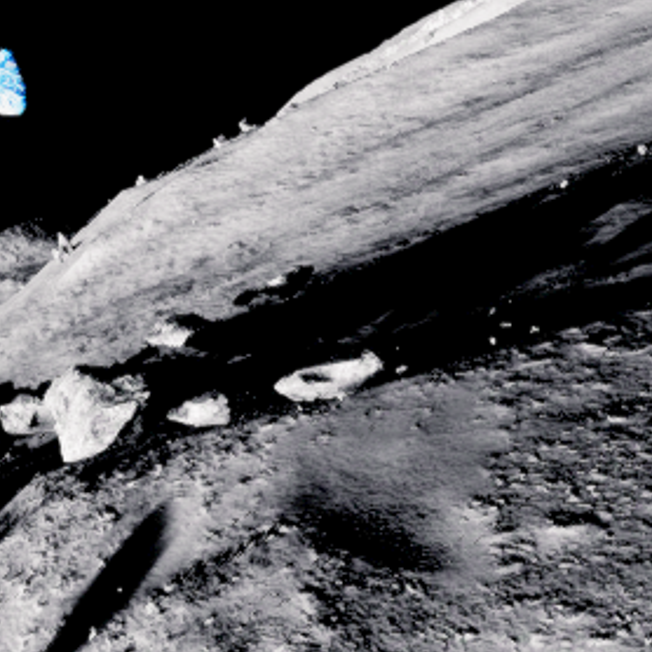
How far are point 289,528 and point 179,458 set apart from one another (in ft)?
6.31

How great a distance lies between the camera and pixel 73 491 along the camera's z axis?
21.1ft

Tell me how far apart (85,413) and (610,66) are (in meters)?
46.1

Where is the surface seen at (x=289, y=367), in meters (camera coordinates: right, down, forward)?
(-0.32, 0.30, 5.96)

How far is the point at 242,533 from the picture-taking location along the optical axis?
166 inches

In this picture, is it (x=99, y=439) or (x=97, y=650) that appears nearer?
(x=97, y=650)

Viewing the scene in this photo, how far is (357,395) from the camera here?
5175mm

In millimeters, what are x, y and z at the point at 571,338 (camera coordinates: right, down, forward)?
(1465, 50, 4927)

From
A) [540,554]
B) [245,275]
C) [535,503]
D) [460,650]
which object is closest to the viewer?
[460,650]

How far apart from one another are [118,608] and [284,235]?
144 ft

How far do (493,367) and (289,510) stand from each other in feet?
5.29

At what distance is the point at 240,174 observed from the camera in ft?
244

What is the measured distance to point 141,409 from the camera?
519cm

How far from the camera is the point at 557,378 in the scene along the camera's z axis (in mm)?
4512

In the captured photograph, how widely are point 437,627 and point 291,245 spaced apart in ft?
135

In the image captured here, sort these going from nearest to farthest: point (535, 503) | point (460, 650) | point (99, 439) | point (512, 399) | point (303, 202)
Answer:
point (460, 650), point (535, 503), point (512, 399), point (99, 439), point (303, 202)

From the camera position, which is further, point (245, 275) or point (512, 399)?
point (245, 275)

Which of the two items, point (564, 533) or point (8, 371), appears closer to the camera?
point (564, 533)

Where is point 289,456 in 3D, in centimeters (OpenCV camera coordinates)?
(-25, 77, 471)

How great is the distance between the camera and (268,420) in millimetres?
5344

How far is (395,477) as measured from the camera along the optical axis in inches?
161

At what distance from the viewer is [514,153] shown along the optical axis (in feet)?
121

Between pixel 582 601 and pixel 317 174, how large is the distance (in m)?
58.1
